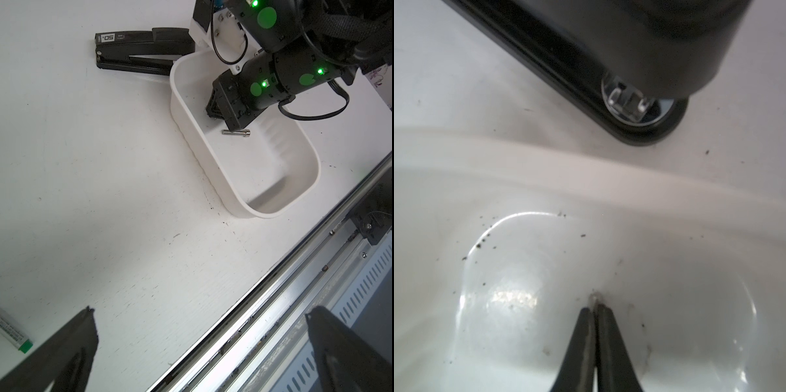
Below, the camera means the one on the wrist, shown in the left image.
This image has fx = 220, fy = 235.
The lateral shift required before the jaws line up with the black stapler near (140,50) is 10 cm to the left.
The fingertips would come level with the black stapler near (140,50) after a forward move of 32 cm.
